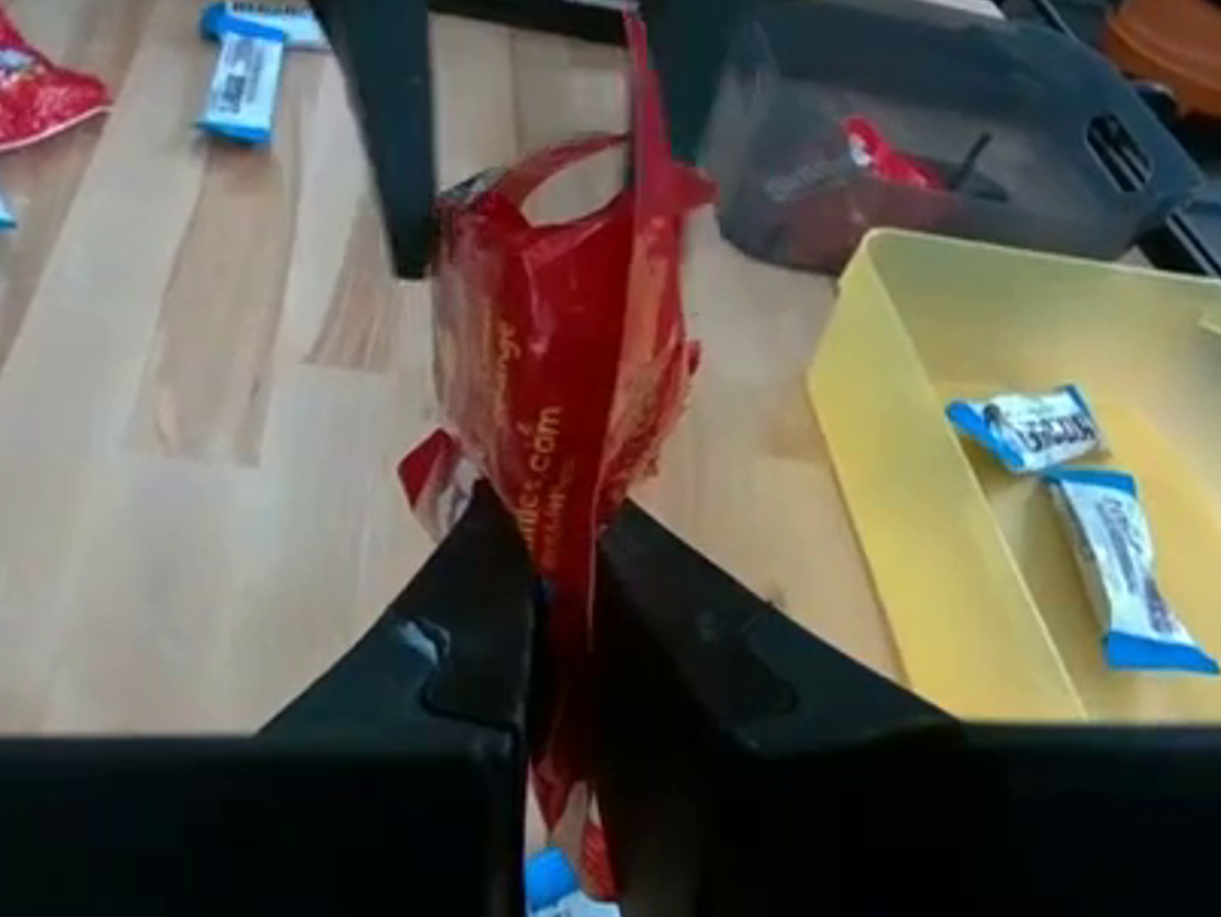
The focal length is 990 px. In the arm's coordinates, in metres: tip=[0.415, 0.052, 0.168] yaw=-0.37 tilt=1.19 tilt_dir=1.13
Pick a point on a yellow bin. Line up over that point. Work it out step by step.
Yellow bin: pixel (933, 526)
Spot straight below the gripper: (567, 536)
Gap right in the picture ≈ 0.157 m
Gap up in the picture ≈ 0.123 m
Picture right, in the arm's axes = (cos(yaw), sin(yaw)) = (cos(-0.37), sin(-0.37)) = (0.932, -0.362)
Picture up, in the arm's axes = (-sin(yaw), cos(yaw)) = (0.362, 0.932)
Move = gap right · picture right + gap up · picture up = 0.157 · (0.932, -0.362) + 0.123 · (0.362, 0.932) = (0.191, 0.058) m
New position = tip + move = (0.415, 0.052) + (0.191, 0.058) = (0.606, 0.110) m
Length of the move = √(0.191² + 0.058²) = 0.200 m
Lined up already (within 0.02 m)? 0.200 ≥ 0.02, so no
